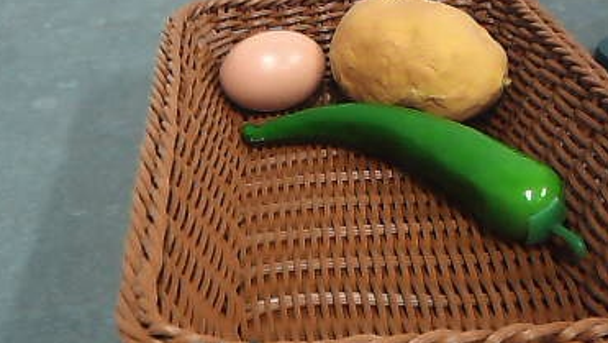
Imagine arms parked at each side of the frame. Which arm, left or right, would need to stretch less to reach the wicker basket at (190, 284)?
left

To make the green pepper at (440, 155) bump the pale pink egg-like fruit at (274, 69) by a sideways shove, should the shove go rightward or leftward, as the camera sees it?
leftward

